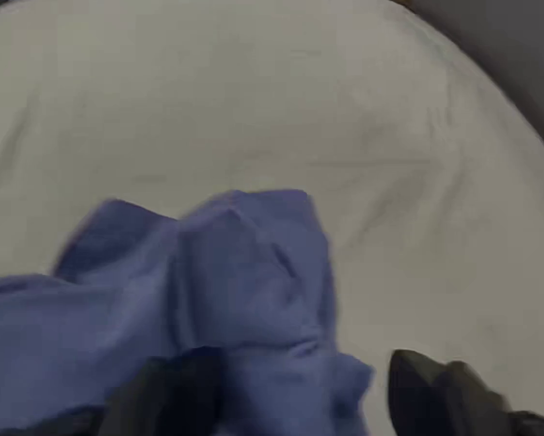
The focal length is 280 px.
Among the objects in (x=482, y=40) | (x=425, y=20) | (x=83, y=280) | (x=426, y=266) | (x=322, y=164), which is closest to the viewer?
(x=83, y=280)

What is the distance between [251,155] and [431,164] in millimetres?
195

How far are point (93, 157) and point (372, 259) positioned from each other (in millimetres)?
235

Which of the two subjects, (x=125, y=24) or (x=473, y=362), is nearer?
(x=473, y=362)

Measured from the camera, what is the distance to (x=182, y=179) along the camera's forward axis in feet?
0.65

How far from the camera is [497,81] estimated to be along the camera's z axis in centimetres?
57.9

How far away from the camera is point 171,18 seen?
361 millimetres

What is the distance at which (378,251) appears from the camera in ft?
0.64

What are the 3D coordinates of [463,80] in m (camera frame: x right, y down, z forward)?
(0.420, -0.322, 0.471)

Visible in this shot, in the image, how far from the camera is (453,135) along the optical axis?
31.5 cm

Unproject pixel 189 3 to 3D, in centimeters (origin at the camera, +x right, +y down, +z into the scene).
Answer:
(-17.1, -41.0, 41.5)

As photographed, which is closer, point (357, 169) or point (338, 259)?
point (338, 259)

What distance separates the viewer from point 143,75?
0.26m

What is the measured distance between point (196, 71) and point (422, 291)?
12.31 inches

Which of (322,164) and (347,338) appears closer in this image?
(347,338)

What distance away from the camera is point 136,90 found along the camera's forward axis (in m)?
0.25

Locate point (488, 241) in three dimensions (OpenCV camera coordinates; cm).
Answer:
(22.2, 2.2, 22.5)

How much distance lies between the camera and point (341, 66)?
347 millimetres

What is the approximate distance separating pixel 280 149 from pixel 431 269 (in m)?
0.16

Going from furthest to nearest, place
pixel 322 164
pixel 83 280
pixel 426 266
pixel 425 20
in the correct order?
pixel 425 20, pixel 322 164, pixel 426 266, pixel 83 280

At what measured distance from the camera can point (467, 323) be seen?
6.81 inches

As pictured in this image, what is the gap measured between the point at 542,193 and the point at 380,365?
0.45 metres

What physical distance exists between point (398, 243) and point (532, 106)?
2.443ft
